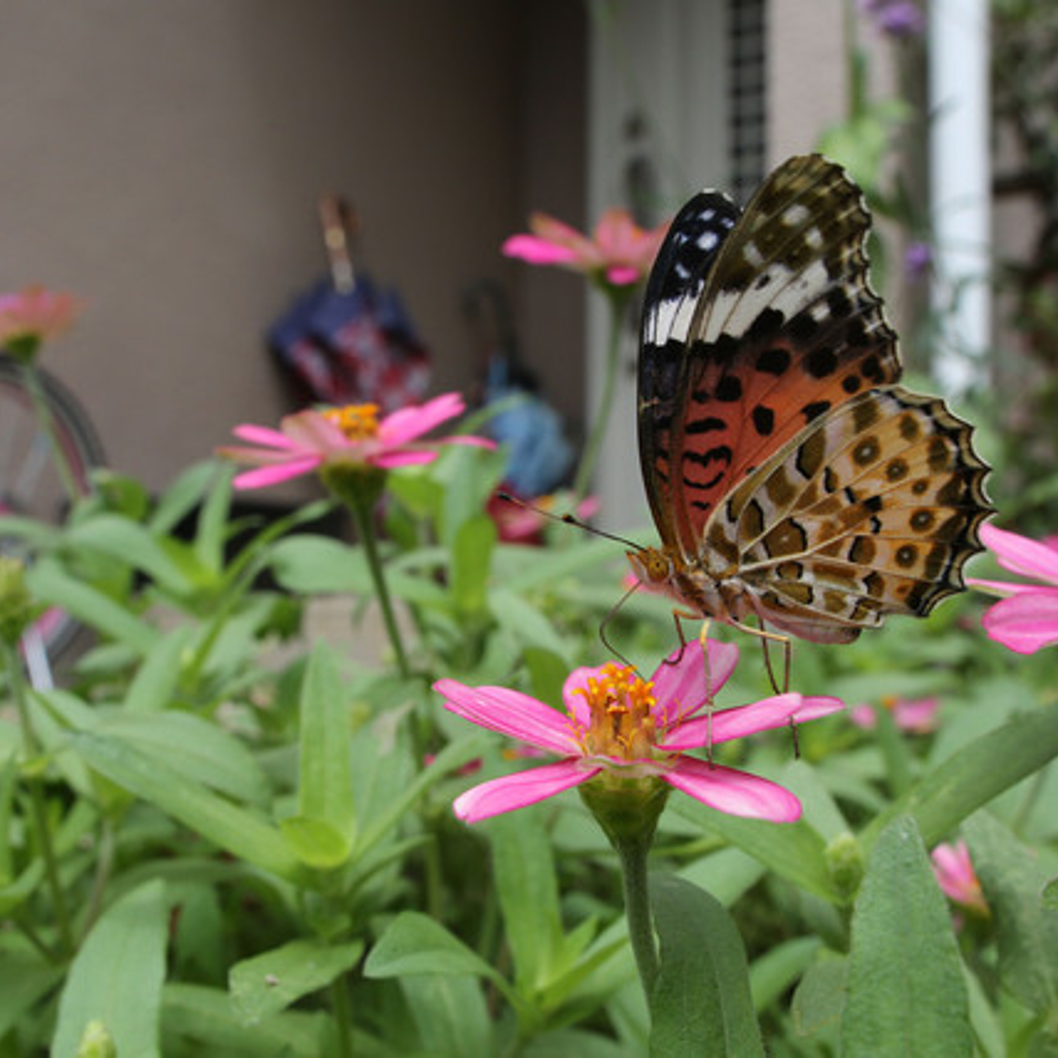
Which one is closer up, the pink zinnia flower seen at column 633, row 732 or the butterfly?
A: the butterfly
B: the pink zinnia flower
B

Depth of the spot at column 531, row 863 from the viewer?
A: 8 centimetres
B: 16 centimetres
B

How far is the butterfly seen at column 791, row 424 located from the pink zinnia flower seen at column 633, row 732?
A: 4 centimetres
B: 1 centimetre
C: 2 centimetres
A

